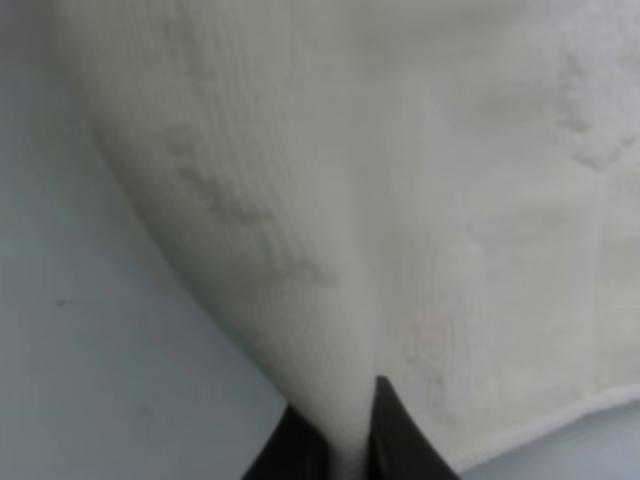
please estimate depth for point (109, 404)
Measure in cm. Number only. 10.5
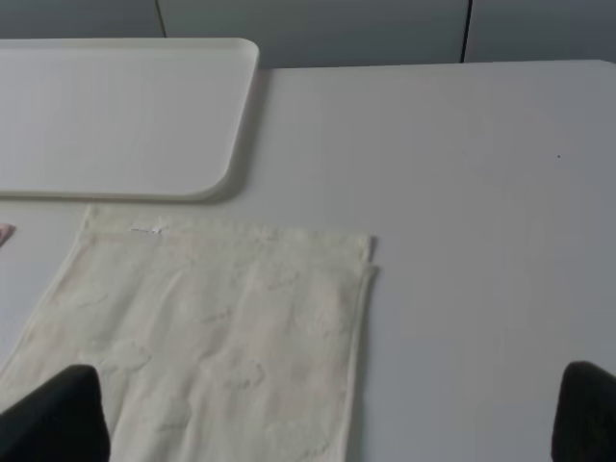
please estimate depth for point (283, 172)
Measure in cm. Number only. 54.0
